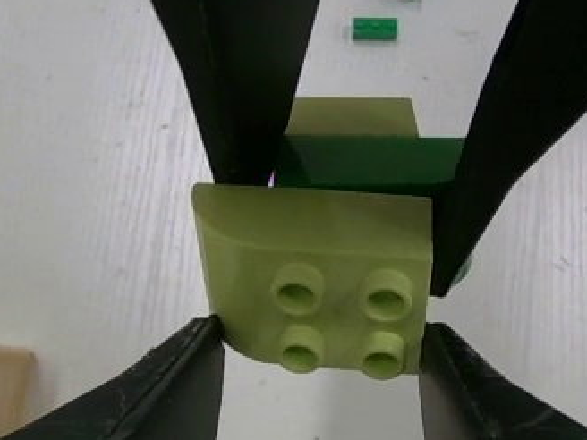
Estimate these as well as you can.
In this image, which is closer: the pale yellow-green lego brick located at (317, 115) or the pale yellow-green plastic brick located at (317, 274)?
pale yellow-green plastic brick

